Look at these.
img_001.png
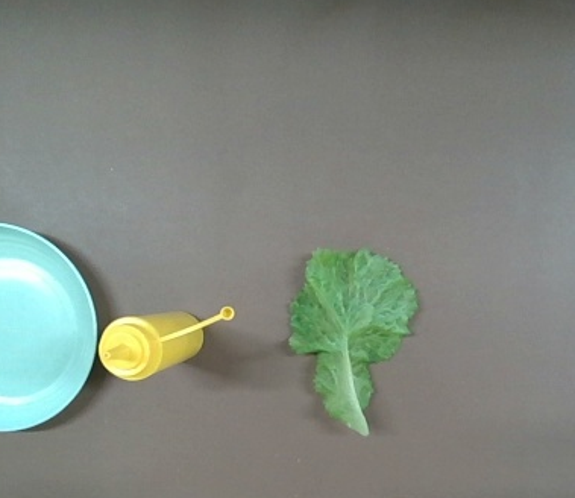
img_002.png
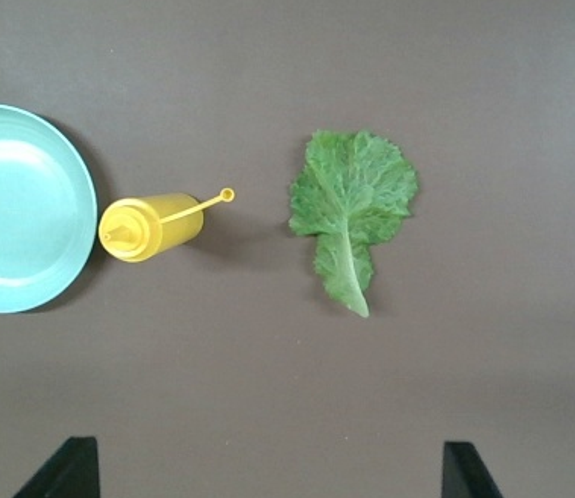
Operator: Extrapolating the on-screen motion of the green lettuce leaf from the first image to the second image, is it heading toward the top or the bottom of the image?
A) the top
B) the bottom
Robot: A
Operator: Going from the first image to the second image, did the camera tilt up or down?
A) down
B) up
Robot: A
